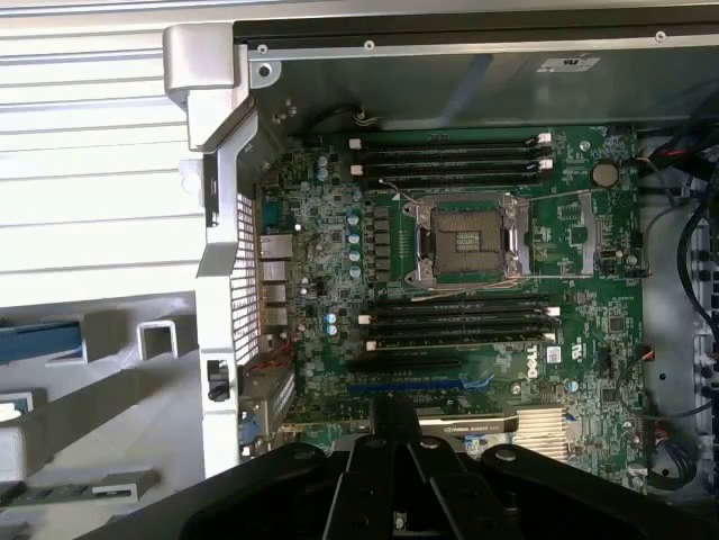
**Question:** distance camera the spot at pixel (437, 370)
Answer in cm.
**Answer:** 36.0 centimetres

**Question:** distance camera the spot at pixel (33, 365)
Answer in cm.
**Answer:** 37.1 centimetres

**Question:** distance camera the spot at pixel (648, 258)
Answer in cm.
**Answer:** 36.5 centimetres

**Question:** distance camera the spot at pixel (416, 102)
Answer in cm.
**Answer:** 30.4 centimetres

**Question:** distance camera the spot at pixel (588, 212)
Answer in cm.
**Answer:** 35.8 centimetres

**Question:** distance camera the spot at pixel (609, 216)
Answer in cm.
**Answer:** 35.8 centimetres

